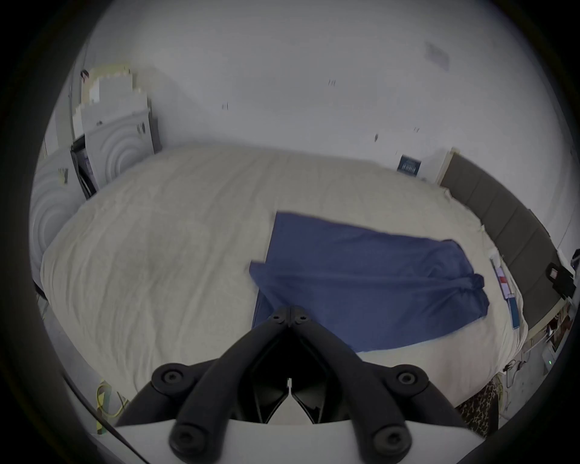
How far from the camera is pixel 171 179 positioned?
1.766ft

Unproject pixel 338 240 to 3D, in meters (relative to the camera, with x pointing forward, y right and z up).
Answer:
(0.388, 0.110, -0.017)

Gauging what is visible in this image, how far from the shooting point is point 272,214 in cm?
43.2

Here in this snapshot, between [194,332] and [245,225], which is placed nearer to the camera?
[194,332]

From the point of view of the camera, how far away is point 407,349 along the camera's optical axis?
0.209 metres

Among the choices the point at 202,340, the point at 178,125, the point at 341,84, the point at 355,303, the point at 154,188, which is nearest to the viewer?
the point at 202,340

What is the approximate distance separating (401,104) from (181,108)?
145.7 centimetres

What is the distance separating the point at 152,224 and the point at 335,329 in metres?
0.483

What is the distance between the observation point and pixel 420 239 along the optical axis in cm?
42.0

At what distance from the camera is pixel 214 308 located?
24.1cm

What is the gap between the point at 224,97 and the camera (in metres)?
0.804

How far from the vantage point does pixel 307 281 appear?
301mm

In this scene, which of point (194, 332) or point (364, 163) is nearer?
point (194, 332)

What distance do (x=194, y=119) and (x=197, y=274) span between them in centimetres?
117.1

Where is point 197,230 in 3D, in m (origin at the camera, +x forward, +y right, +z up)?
(0.362, -0.217, 0.005)

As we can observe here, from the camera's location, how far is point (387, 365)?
0.193 meters

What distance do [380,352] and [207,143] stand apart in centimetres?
137.1

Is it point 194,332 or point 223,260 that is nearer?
point 194,332

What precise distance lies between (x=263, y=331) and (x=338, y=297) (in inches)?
9.36

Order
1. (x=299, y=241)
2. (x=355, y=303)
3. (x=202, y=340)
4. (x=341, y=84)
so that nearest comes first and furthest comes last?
(x=202, y=340) < (x=355, y=303) < (x=299, y=241) < (x=341, y=84)

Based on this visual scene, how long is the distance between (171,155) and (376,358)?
3.935 feet

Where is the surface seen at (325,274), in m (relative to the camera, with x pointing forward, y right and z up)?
(0.316, 0.067, -0.081)

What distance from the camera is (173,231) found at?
0.349 m
